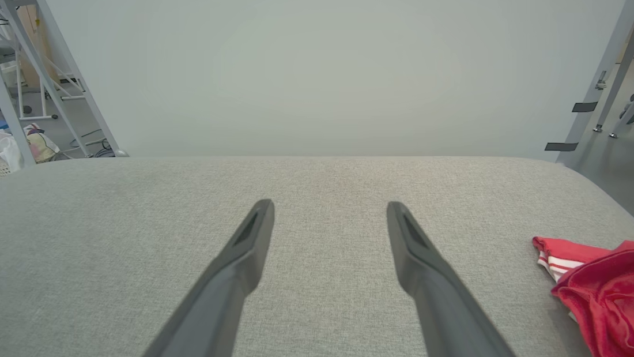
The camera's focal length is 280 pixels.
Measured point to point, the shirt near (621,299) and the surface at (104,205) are 57.2 centimetres apart.
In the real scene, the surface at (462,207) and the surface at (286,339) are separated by 25.6 centimetres, point to point.
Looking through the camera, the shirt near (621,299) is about 20.4 centimetres away.
